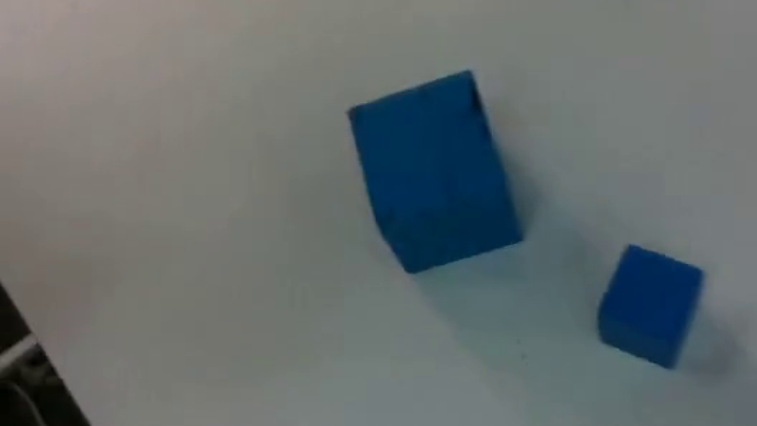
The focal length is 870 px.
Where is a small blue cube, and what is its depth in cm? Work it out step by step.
Pixel: (653, 304)
Endpoints: (630, 353), (667, 256)
Apparent span = √((667 − 630)² + (353 − 256)²) = 104 px
Physical span ≈ 3.9 cm
Depth = focal length × physical span / apparent span = 870 × 3.9 / 104 = 32.6 cm
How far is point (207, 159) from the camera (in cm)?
39.2
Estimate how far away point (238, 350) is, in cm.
35.9
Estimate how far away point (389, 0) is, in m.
0.404
